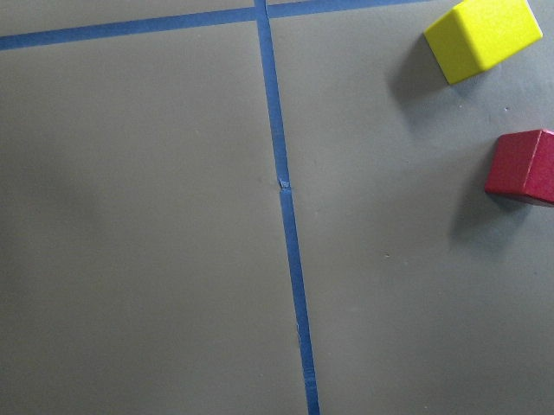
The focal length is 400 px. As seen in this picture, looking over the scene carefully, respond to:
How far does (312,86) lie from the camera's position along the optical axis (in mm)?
315

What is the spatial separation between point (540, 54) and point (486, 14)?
91 mm

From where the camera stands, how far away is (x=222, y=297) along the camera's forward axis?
0.325m

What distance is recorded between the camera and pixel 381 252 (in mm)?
331

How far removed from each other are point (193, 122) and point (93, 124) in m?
0.075

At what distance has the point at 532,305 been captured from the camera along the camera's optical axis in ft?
1.132

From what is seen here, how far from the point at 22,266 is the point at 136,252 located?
0.289 feet

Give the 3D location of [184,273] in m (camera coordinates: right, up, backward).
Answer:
(-0.074, -0.051, -0.321)

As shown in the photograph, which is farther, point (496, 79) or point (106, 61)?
point (496, 79)

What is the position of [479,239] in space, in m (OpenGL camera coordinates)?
(0.169, -0.024, -0.336)

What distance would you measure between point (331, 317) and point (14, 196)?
26.7 cm

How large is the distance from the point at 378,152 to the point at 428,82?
6.8 cm

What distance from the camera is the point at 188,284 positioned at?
1.057ft

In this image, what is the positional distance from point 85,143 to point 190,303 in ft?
0.488

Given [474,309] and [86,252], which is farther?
[474,309]

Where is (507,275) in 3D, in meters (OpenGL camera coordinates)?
(0.195, -0.056, -0.341)

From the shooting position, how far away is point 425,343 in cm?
34.1

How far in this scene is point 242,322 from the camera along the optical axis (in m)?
0.328

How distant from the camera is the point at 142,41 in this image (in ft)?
0.993

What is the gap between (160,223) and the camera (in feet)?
1.038
